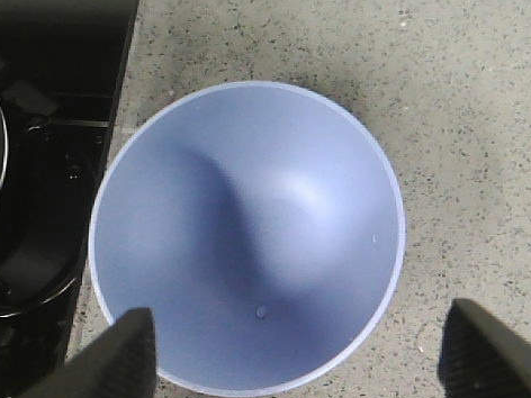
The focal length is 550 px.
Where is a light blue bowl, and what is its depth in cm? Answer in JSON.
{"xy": [248, 216], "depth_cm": 32.3}
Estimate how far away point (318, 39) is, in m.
0.36
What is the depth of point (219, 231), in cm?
32.1
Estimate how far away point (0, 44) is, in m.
0.38
